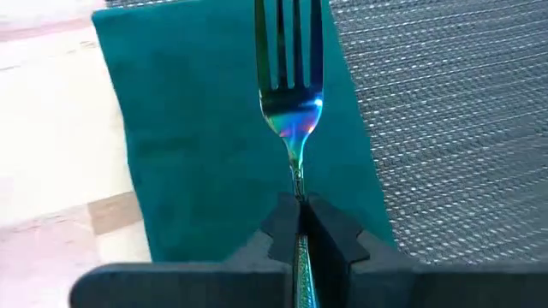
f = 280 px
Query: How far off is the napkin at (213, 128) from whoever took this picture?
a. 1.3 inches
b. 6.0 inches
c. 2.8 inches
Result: b.
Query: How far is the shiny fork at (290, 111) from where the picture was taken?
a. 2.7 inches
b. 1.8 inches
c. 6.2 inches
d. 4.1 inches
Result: d.
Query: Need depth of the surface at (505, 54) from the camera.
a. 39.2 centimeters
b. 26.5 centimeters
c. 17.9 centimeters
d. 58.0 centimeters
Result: c.
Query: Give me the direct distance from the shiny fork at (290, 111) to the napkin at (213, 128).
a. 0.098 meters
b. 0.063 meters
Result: b.
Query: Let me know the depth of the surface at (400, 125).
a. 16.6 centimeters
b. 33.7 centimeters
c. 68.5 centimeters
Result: a.
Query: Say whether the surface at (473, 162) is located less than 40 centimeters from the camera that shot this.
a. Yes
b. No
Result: a.
